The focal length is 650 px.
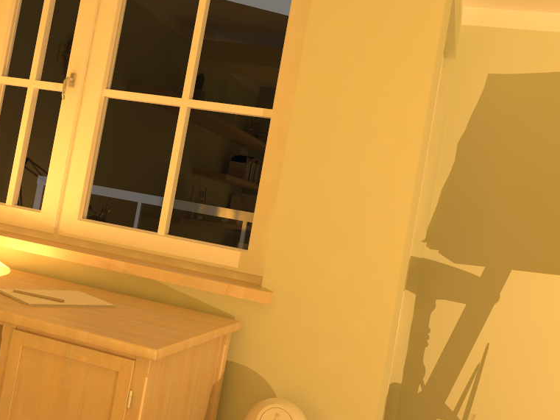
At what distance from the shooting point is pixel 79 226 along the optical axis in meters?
2.64

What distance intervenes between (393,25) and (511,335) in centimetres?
190

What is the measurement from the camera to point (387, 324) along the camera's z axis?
218 centimetres

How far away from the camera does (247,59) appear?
2.52 metres

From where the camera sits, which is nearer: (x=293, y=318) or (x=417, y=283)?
(x=293, y=318)

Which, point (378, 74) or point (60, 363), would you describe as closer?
point (60, 363)

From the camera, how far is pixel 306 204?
2.27 m

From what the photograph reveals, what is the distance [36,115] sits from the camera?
2.76 meters

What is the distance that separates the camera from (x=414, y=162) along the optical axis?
2185 mm

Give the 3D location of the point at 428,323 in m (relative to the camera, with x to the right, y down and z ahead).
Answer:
(0.79, 0.60, 3.50)

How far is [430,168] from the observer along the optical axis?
3.51m

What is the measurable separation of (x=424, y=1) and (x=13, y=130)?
1.78 metres

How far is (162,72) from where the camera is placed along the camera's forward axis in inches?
103

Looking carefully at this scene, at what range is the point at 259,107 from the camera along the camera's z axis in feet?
8.20

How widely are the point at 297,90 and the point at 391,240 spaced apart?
620 millimetres

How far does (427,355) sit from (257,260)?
1481mm

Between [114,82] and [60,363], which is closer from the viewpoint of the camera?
[60,363]

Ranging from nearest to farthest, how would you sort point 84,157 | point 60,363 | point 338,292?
point 60,363, point 338,292, point 84,157

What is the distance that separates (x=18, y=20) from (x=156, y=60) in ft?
2.32

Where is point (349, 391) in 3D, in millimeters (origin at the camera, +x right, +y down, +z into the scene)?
(232, 604, 2198)

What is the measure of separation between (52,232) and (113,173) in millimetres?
355

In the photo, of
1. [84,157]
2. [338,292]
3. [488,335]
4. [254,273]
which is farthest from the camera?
[488,335]

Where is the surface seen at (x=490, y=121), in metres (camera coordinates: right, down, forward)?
(1.11, -0.47, 3.48)
